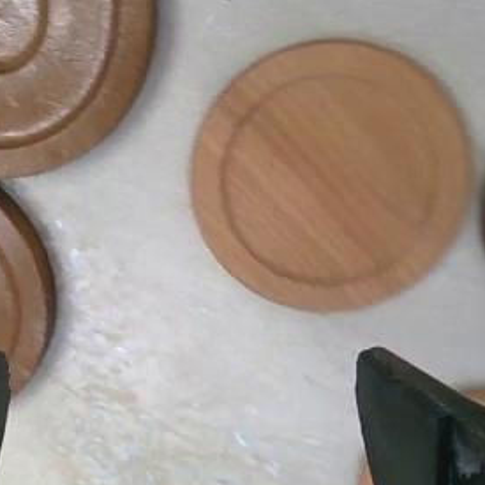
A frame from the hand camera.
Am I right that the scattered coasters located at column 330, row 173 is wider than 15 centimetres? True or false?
false
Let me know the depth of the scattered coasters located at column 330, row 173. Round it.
Approximately 9 inches.
